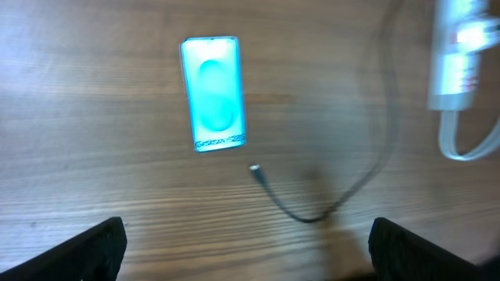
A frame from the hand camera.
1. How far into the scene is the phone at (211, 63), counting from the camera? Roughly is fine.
About 32 cm
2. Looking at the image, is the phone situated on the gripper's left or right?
Left
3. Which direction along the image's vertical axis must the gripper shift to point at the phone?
Up
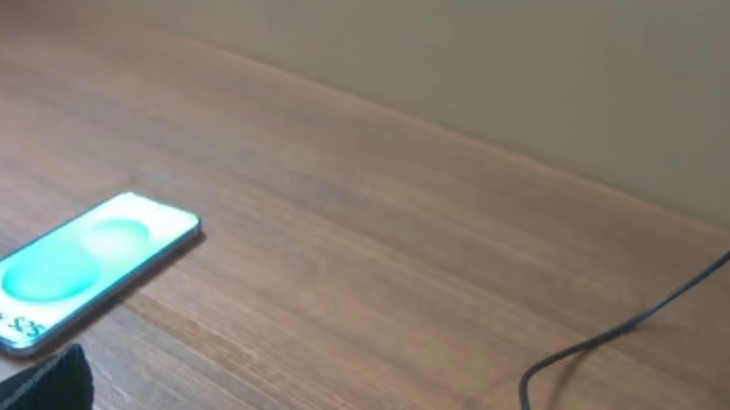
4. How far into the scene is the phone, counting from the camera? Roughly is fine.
About 35 cm
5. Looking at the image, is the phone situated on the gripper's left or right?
Left
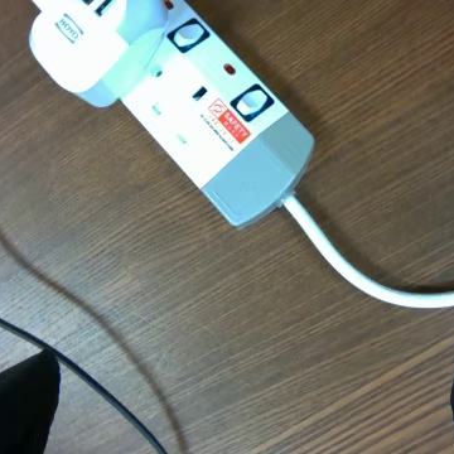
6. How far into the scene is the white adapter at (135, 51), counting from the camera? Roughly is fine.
About 21 cm
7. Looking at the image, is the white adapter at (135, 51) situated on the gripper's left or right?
Left
